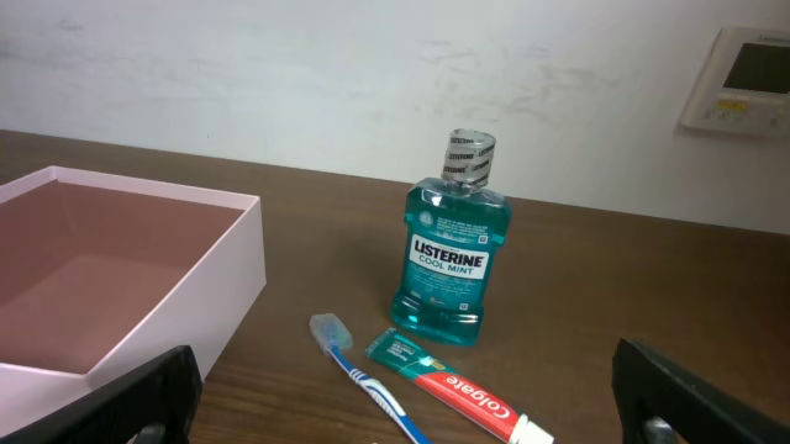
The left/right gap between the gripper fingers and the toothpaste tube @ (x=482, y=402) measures 6cm to the right.
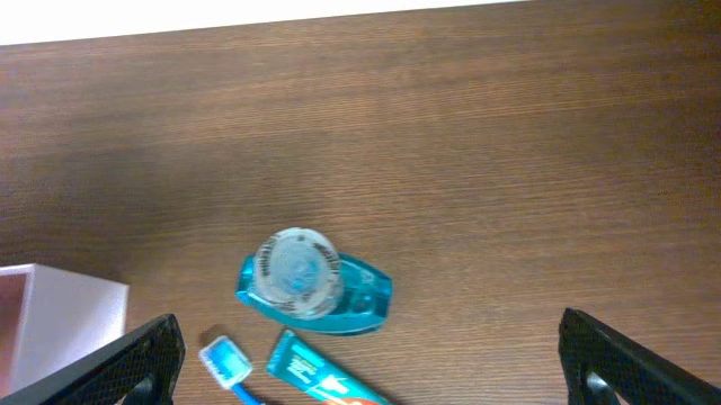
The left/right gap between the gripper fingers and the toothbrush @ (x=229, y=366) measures 10cm to the left.
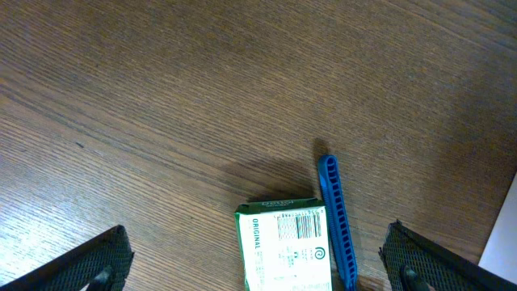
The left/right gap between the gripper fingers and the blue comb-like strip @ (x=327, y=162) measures 5cm to the right.
